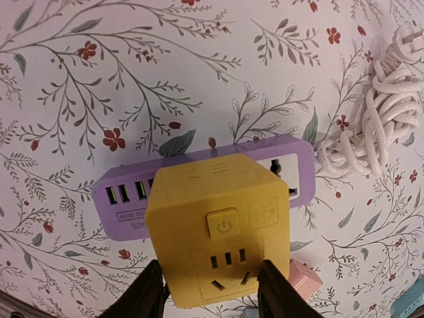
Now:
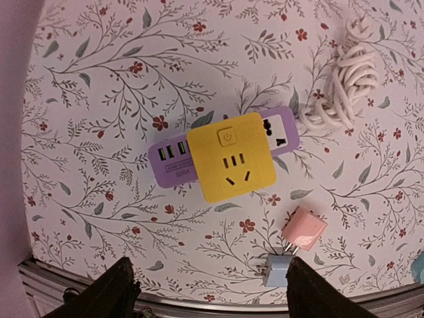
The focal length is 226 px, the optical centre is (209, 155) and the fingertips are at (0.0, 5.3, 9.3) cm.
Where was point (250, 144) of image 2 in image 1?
[260, 235]
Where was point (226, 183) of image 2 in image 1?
[211, 287]
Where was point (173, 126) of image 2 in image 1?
[132, 147]
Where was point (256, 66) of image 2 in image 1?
[267, 70]
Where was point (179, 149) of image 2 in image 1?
[137, 191]
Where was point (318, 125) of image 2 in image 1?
[340, 169]
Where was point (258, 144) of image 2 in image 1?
[273, 234]
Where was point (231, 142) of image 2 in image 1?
[229, 234]
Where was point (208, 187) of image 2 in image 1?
[179, 292]
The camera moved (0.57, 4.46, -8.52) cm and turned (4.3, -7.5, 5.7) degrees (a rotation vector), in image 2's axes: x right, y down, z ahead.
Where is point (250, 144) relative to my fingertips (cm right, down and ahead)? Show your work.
Match in image 1: (260, 235)
Lens distortion: small
Without the rotation = (260, 235) rotated by (-4.3, 7.5, -5.7) degrees = (304, 251)
Disparity in y = 251 − 144 = 107 px
Pixels from centre = 251 − 155 = 96 px
Depth = (focal length × move down − pixels from centre × move ahead) / disparity = (226 × 4.46 − 96 × (-8.52)) / 107 = (1007.96 − (-817.92)) / 107 = 1825.88 / 107 = 17.1 cm
Right of the camera = (x − centre x) × depth / focal length = (250 − 209) × 17.1 / 226 = 3.1 cm
Down from the camera = (y − centre y) × depth / focal length = (144 − 155) × 17.1 / 226 = -0.8 cm
From the fingertips = (right, down, depth) − fingertips = (3.1, -0.8, 17.1) − (0.0, 5.3, 9.3) = (3.1, -6.1, 7.8) cm
Between the fingers? no
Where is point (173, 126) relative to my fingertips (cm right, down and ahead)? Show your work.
Match in image 1: (132, 147)
Lens distortion: small
Without the rotation = (132, 147) rotated by (-4.3, 7.5, -5.7) degrees = (164, 170)
Disparity in y = 170 − 126 = 44 px
Pixels from centre = 170 − 155 = 15 px
Depth = (focal length × move down − pixels from centre × move ahead) / disparity = (226 × 4.46 − 15 × (-8.52)) / 44 = (1007.96 − (-127.8)) / 44 = 1135.76 / 44 = 25.8 cm
Right of the camera ≈ -4.3 cm
Down from the camera ≈ -3.3 cm
From the fingertips = (right, down, depth) − fingertips = (-4.3, -3.3, 25.8) − (0.0, 5.3, 9.3) = (-4.3, -8.6, 16.5) cm
Between the fingers? no
